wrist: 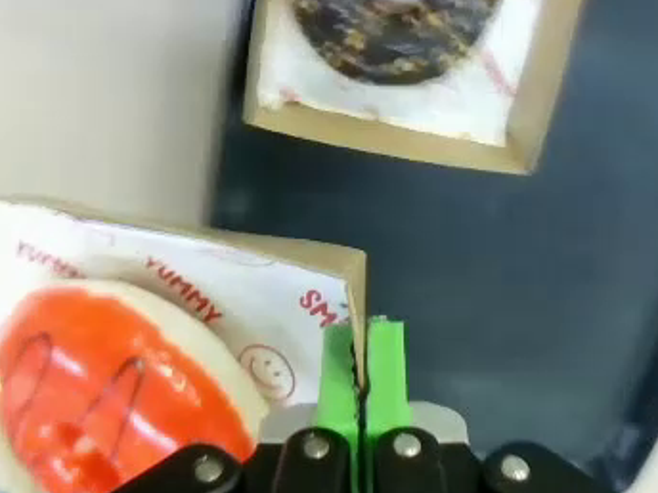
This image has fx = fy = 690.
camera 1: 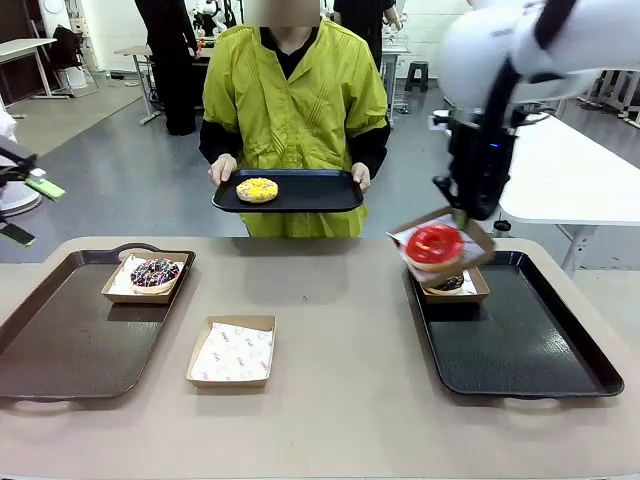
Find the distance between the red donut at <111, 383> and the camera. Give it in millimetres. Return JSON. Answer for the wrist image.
{"answer_mm": 146}
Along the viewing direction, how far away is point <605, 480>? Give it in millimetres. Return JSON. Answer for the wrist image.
{"answer_mm": 416}
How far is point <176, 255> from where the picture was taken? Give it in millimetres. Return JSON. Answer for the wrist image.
{"answer_mm": 152}
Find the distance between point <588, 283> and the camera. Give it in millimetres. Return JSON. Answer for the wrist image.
{"answer_mm": 369}
